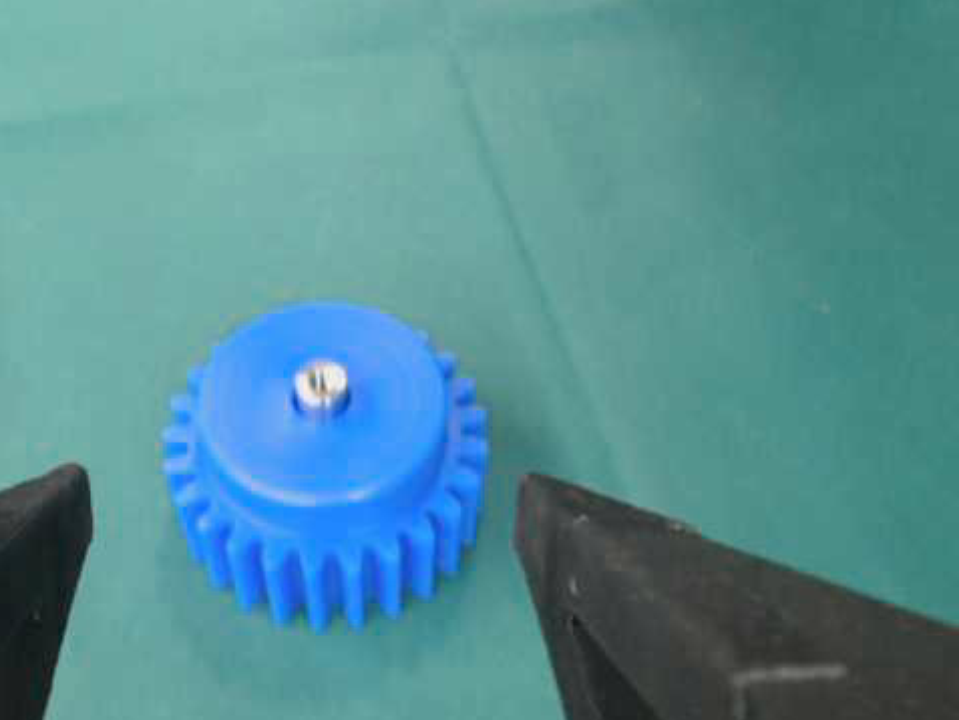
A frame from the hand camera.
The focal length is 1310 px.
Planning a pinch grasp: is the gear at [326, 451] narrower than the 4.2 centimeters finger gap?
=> No.
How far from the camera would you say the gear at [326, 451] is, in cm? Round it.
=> 30
